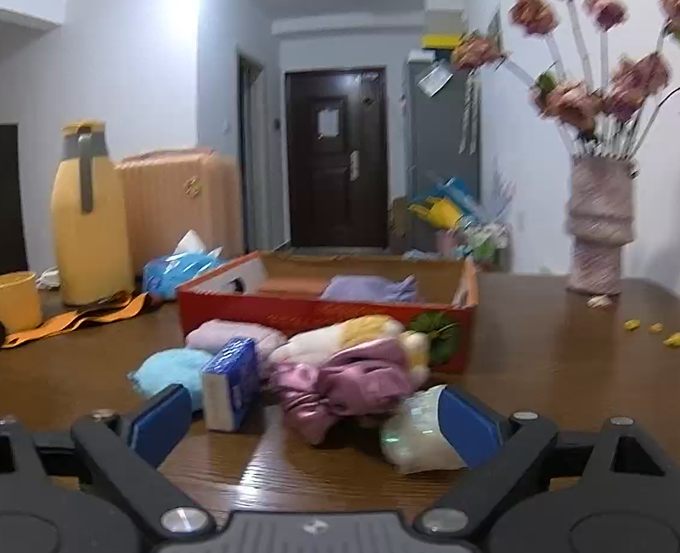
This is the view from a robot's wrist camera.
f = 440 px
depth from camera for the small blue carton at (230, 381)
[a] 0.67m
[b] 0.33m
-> [b] 0.33m
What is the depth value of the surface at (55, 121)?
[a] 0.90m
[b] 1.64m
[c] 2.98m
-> [c] 2.98m
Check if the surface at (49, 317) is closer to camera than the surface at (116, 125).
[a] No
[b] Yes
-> [b] Yes
